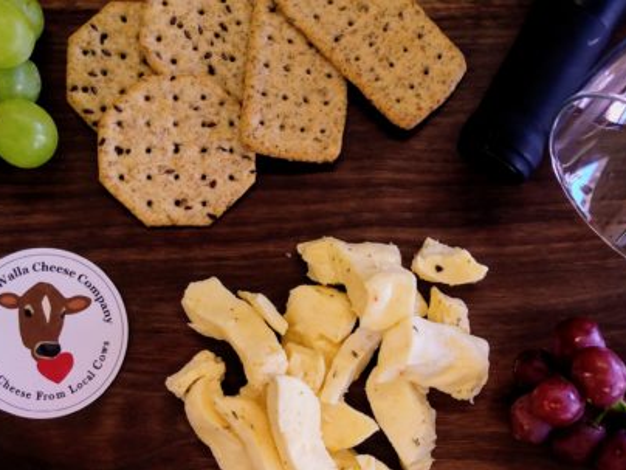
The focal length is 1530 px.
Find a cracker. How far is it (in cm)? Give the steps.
Location: (174, 151)
Edge pixels: (116, 103), (234, 200)
Size in the image = √((234 − 116)² + (200 − 103)²) = 153 px
Actual size ≈ 5.1 cm
Depth = focal length × actual size ÷ size in the image = 1530 × 5.1 ÷ 153 = 51.0 cm
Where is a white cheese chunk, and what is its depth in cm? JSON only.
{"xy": [209, 419], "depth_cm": 49.3}
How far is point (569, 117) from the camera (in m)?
0.47
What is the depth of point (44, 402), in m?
0.51
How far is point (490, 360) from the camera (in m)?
0.51
